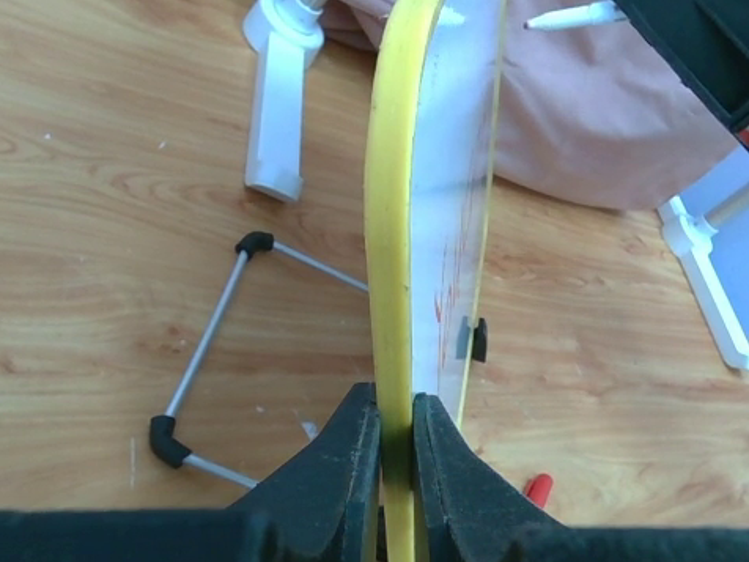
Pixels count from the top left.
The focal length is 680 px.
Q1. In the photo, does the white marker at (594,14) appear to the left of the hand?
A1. No.

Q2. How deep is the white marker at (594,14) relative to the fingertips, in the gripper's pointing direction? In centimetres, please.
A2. Approx. 22.1 centimetres.

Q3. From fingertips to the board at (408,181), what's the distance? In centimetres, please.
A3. Approx. 6.5 centimetres.

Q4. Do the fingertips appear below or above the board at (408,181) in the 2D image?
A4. Below.

